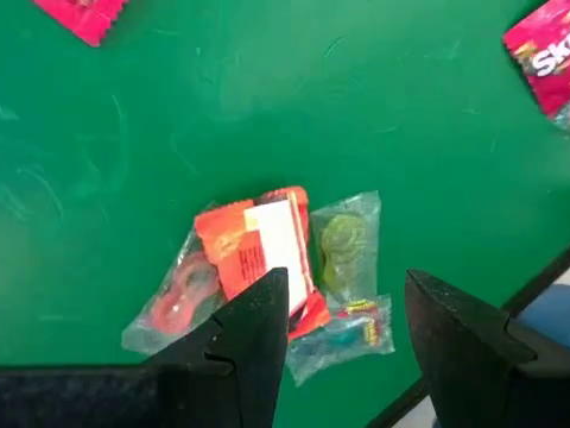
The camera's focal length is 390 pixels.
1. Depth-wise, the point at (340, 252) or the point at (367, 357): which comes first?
the point at (340, 252)
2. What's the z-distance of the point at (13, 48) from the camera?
146 mm
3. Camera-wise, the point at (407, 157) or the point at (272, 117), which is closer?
the point at (272, 117)
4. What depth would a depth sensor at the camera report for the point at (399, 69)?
194 mm
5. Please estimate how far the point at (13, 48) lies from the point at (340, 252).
163 mm
